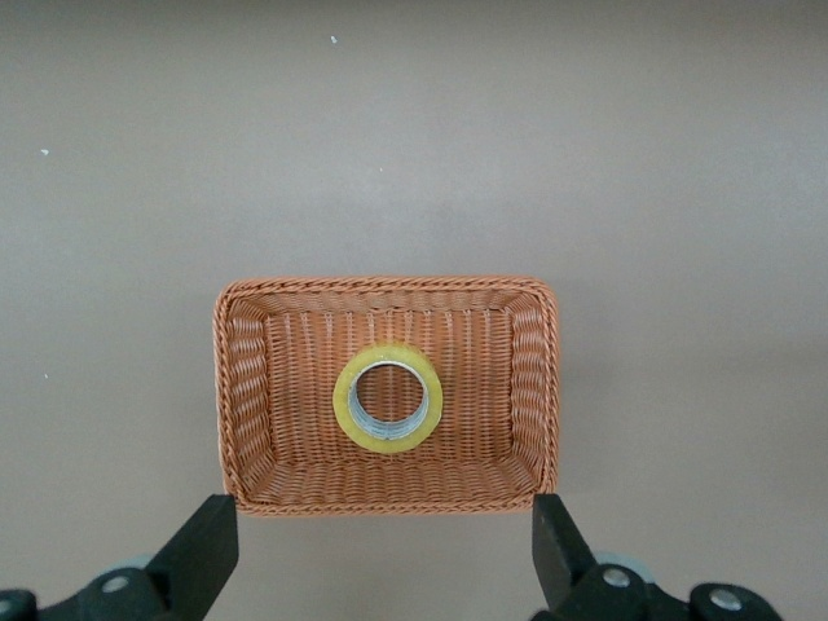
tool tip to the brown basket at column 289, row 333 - 0.414 m
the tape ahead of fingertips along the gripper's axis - 0.352 m
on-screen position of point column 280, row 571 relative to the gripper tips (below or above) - below
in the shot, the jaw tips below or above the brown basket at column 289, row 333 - below
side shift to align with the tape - 0.029 m to the left
